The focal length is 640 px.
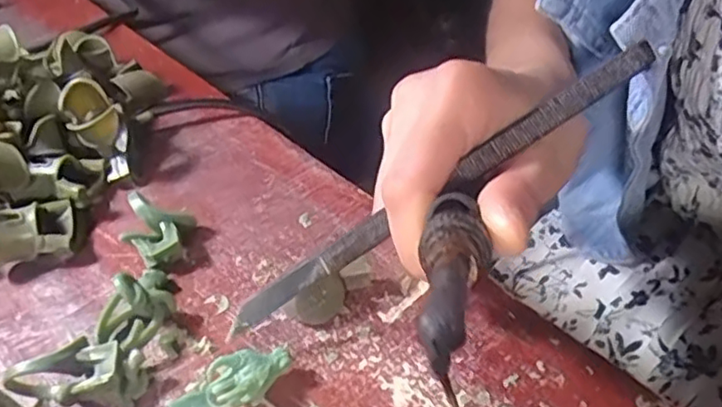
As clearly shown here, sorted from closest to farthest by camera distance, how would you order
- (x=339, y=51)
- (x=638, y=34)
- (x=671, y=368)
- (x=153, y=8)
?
(x=638, y=34), (x=671, y=368), (x=153, y=8), (x=339, y=51)

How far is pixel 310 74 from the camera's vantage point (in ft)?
2.15

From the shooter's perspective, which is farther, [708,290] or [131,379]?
[708,290]

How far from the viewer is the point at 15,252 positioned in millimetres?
254

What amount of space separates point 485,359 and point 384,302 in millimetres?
41

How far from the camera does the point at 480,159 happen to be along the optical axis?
0.695ft

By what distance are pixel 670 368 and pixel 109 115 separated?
0.29m

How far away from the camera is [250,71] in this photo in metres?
0.63

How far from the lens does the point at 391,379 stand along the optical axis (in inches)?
8.16

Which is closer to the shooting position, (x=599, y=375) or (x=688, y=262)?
(x=599, y=375)

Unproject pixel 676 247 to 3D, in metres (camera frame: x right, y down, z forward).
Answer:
(0.167, 0.023, 0.340)

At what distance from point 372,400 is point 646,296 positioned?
214 millimetres

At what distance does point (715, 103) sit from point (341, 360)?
16.2 cm

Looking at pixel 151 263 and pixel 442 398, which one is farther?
pixel 151 263

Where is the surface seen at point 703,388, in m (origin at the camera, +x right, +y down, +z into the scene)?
(0.163, 0.088, 0.306)

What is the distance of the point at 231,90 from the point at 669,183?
0.43 metres

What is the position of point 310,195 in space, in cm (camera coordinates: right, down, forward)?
(-2.2, -0.3, 28.1)

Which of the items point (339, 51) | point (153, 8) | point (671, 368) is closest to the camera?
point (671, 368)

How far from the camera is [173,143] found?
1.045 feet

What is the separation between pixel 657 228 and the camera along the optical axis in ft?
1.22

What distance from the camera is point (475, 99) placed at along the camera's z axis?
0.20 metres

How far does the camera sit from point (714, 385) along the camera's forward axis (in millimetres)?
304
